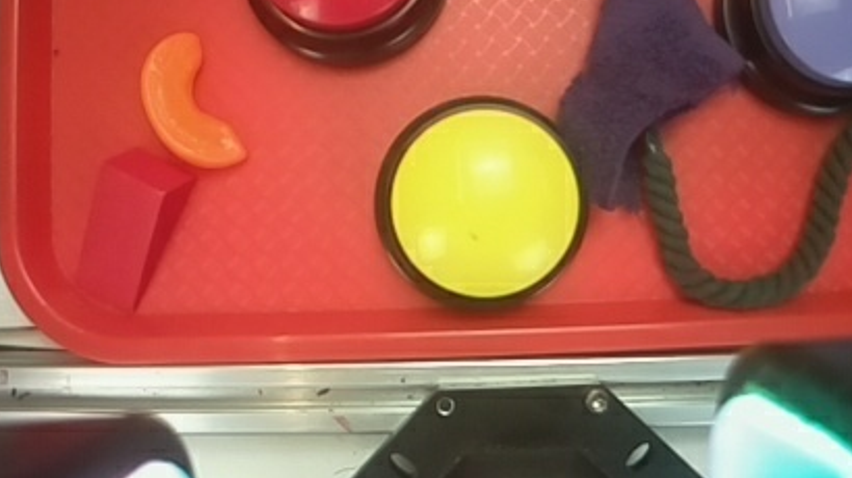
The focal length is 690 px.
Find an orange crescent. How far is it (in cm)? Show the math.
Position in the image: (192, 102)
Opposite edges: (158, 45), (211, 169)
Apparent span = sqrt((211 - 158)**2 + (169 - 45)**2) = 135 px
True span ~ 5.5 cm
Depth = focal length * true span / apparent span = 690 * 5.5 / 135 = 28.1 cm
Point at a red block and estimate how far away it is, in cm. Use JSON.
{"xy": [134, 225], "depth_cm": 27.2}
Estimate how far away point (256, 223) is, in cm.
28.8
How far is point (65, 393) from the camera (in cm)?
28.5
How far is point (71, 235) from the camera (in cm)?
28.7
